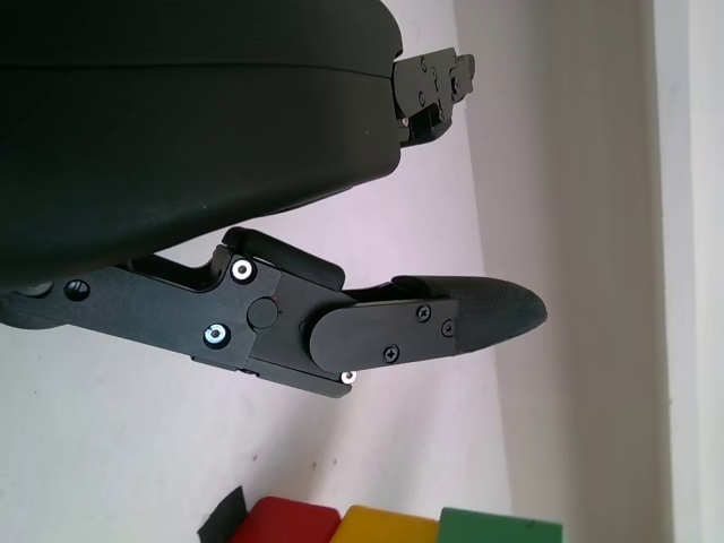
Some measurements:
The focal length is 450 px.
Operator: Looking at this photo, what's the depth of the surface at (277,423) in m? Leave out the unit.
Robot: 0.233
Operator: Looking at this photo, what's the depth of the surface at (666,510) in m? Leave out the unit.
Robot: 0.555
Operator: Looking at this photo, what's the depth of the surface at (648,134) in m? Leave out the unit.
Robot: 0.447
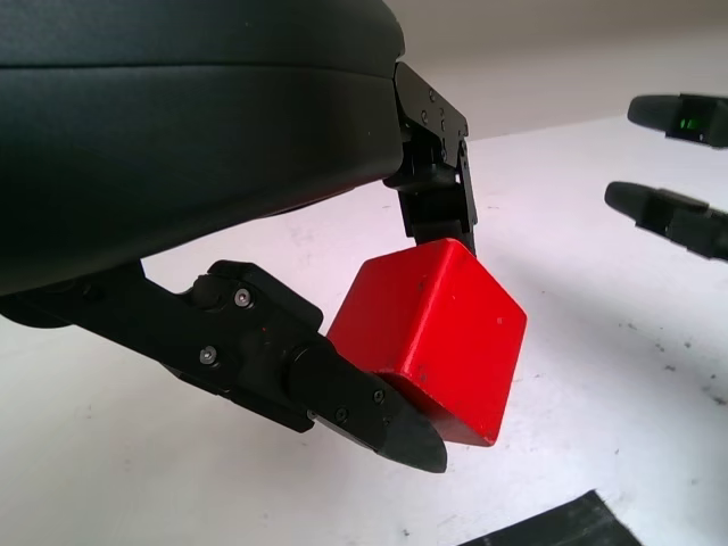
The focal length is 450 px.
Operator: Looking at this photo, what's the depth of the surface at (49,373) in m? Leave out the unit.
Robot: 0.284
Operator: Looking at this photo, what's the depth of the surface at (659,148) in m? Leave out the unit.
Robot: 0.492
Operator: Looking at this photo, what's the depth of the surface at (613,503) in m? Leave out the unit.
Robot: 0.205
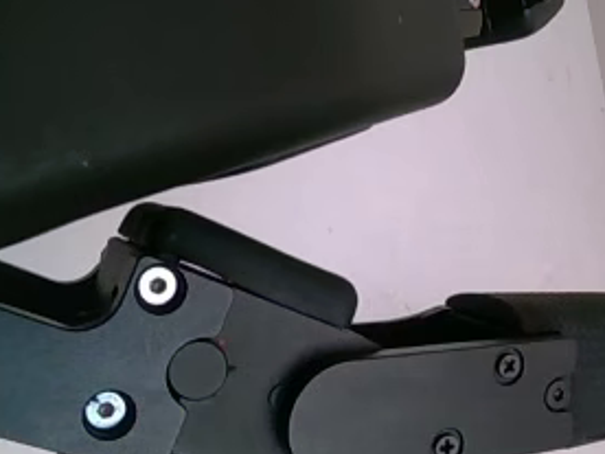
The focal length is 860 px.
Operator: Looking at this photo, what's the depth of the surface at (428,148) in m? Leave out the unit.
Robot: 0.342
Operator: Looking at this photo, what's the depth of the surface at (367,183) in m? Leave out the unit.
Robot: 0.304
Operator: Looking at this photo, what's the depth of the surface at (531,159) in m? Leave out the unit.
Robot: 0.422
